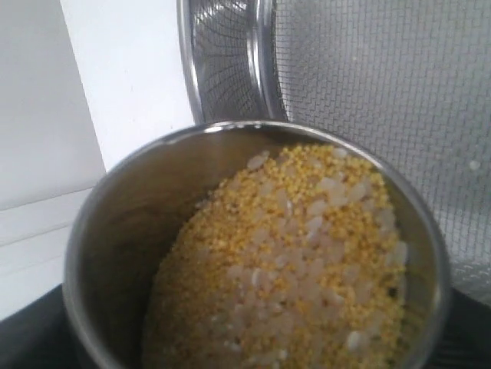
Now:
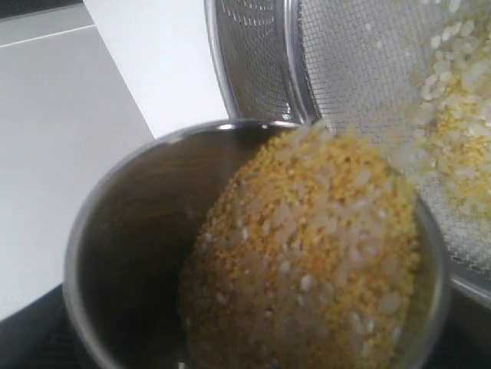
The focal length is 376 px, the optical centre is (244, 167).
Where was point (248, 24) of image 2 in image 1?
out of view
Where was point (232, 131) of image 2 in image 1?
moved
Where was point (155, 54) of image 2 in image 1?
out of view
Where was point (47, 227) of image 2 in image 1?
out of view
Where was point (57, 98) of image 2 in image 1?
out of view
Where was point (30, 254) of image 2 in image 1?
out of view
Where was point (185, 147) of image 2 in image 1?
moved
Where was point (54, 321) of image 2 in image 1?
on the gripper
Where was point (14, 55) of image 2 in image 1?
out of view
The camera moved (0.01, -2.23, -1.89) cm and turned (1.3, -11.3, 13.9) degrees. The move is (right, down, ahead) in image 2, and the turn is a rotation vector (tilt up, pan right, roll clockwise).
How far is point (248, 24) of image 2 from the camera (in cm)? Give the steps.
In image 1: out of view, so can't triangulate
Depth ~ 17.4 cm
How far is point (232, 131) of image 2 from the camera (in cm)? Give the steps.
In image 1: it moved, so can't triangulate
Depth ~ 10.0 cm
